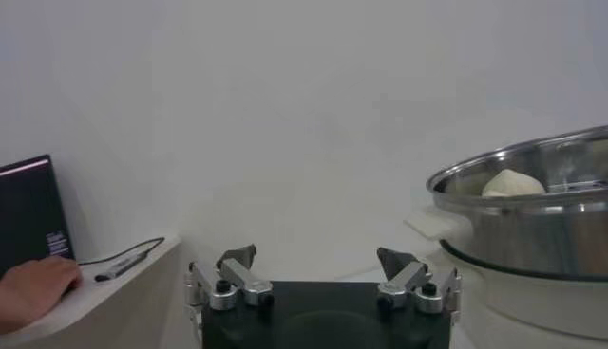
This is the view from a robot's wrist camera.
Input: Camera-to-surface at (x=161, y=270) range? Report lengths in cm. No need to be exact. Tell me briefly.
Output: I'd say 73 cm.
Input: What's the camera depth reading for the surface at (x=60, y=32)? Report lengths in cm. No need to be exact. Tell me briefly.
Output: Approximately 68 cm.
Input: depth from camera for the surface at (x=366, y=66)
Report lengths in cm. No need to be exact. Tell me briefly.
Output: 65 cm or so.
Input: Camera distance of the surface at (x=113, y=63)? Report lengths in cm. No need to be exact. Tell me briefly.
Output: Maybe 68 cm.
Input: Can you estimate how far the surface at (x=590, y=103) is from the surface at (x=366, y=66)? Report lengths in cm. No need to be exact. Tell me briefly.
Output: About 47 cm apart.
Input: How far is the surface at (x=540, y=43) from where the picture was taken? Report lengths in cm. No need to be exact. Tell me briefly.
Output: 63 cm, roughly.
Input: For the log: distance between the surface at (x=60, y=32) and the surface at (x=540, y=43)? Report lengths in cm. No need to be exact. Tell me briefly.
Output: Close to 102 cm.
